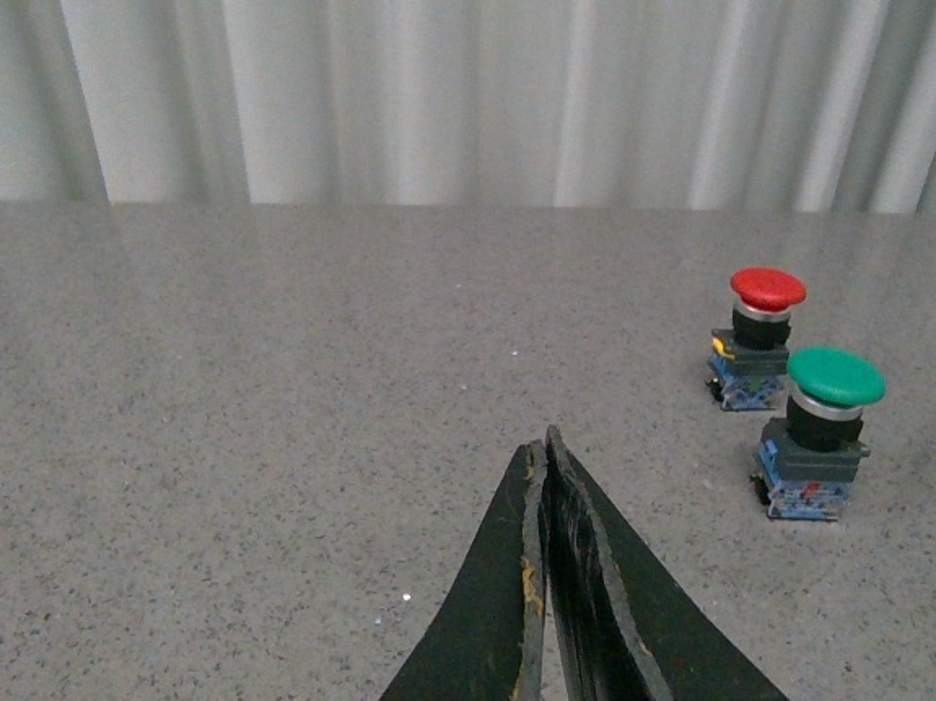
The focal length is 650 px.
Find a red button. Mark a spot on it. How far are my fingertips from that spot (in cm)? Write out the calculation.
Where the fingertips would meet: at (537, 438), depth ≈ 10.2 cm
Red button: at (770, 290), depth ≈ 34.0 cm
Ahead = object depth − fingertip depth = 34.0 − 10.2 = 23.8 cm
Right of the fingertips ≈ 14.7 cm
Down from the fingertips ≈ -3.4 cm
Straight-line distance = √(ahead² + right² + down²) = √(23.8² + 14.7² + (-3.4)²) = 28.2 cm
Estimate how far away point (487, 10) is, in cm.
59.6
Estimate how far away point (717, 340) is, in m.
0.365
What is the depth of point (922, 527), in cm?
29.3
